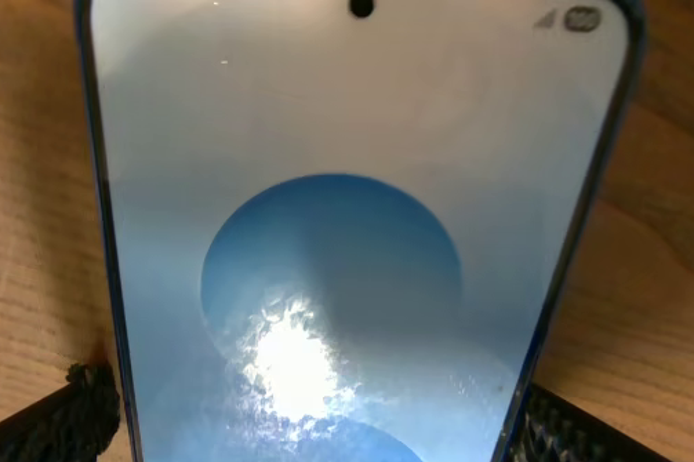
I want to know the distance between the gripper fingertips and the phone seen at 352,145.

5.6 cm

